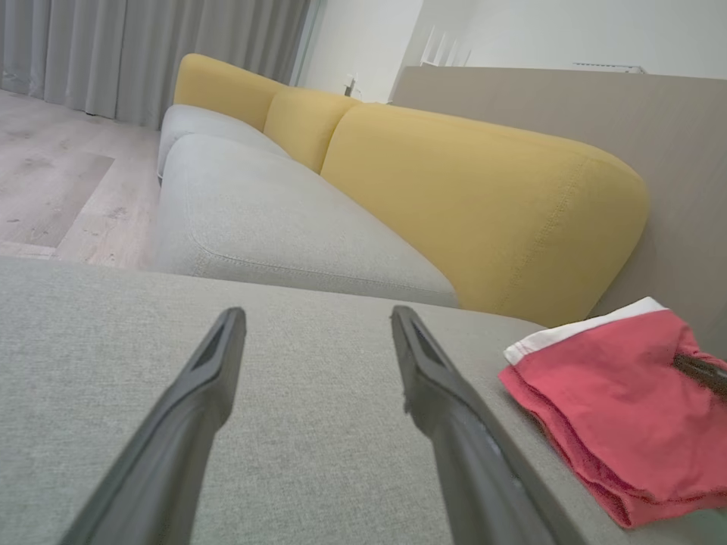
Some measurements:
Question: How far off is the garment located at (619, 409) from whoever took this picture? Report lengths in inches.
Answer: 11.8 inches.

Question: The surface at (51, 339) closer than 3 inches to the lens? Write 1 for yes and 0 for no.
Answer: 0

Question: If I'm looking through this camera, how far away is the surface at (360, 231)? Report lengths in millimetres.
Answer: 791 millimetres.

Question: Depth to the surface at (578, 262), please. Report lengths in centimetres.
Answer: 78.2 centimetres.

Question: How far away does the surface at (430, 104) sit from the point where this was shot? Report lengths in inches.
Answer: 62.5 inches.

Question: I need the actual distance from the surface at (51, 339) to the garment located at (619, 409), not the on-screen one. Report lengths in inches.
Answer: 15.9 inches.

